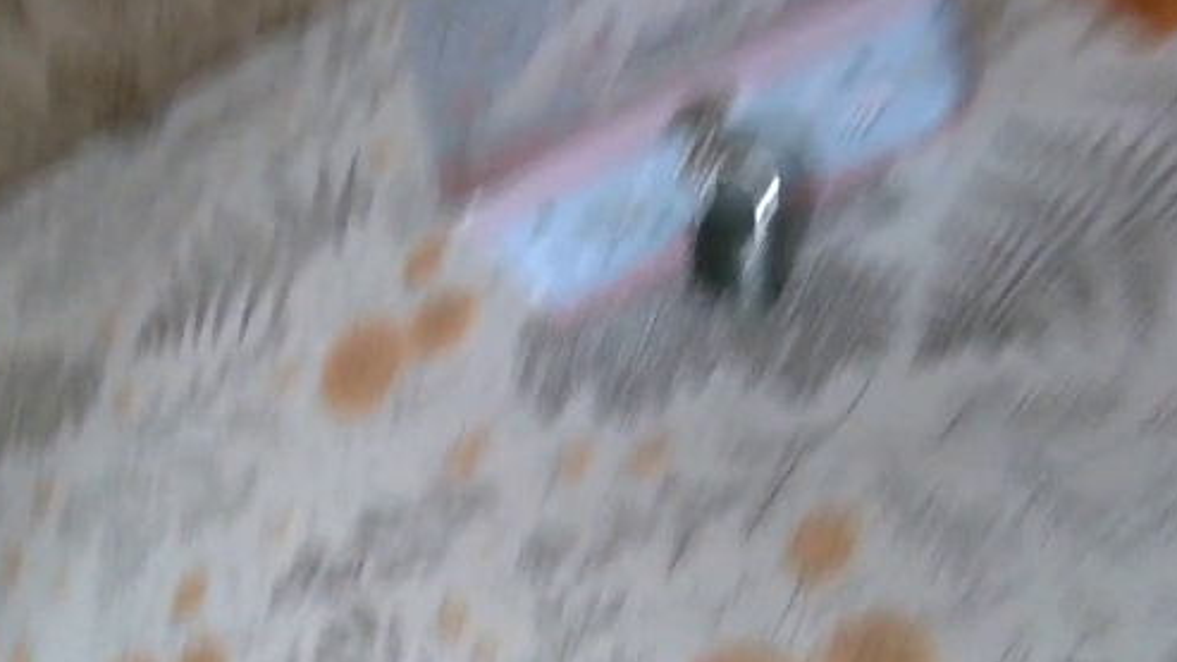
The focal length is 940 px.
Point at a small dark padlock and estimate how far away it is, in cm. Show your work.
Pixel: (750, 187)
Endpoints: (735, 128), (759, 311)
Size in the image = √((759 − 735)² + (311 − 128)²) = 185 px
Actual size ≈ 6.2 cm
Depth = focal length × actual size / size in the image = 940 × 6.2 / 185 = 31.5 cm
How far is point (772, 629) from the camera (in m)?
0.275
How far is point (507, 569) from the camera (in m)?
0.326
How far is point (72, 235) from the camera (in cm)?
57.8
